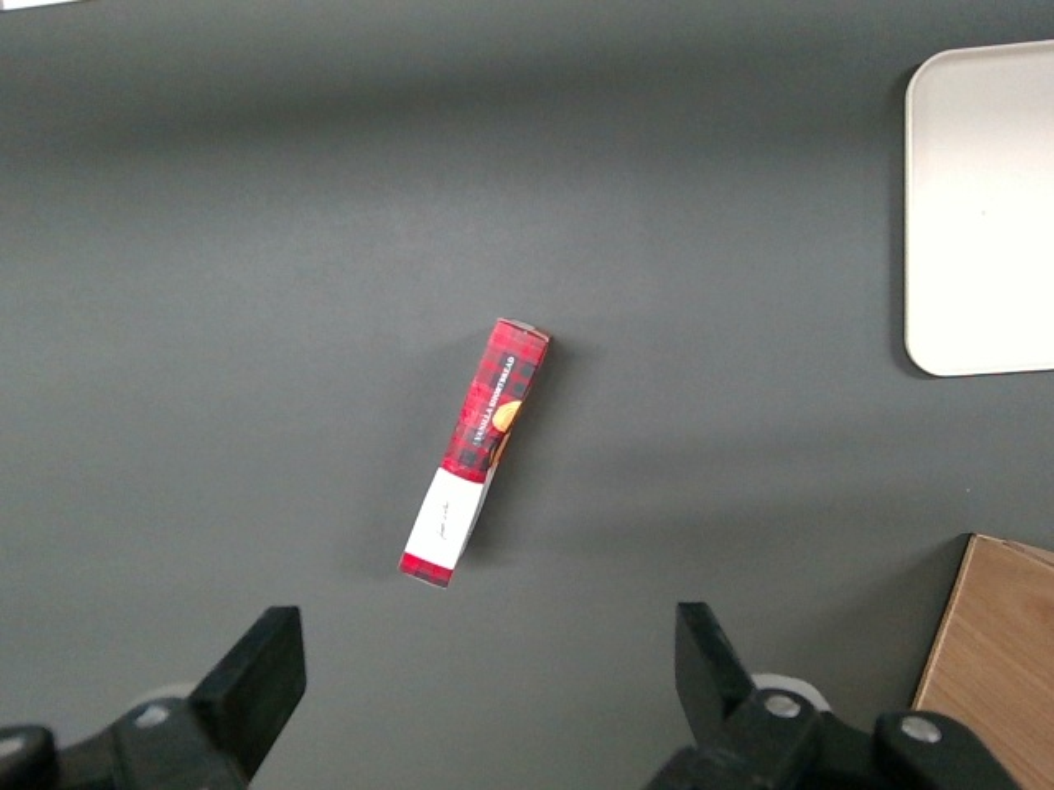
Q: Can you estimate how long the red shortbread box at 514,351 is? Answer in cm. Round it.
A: 22 cm
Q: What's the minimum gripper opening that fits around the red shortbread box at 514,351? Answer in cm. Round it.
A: 4 cm
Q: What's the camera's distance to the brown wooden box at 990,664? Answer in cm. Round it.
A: 50 cm
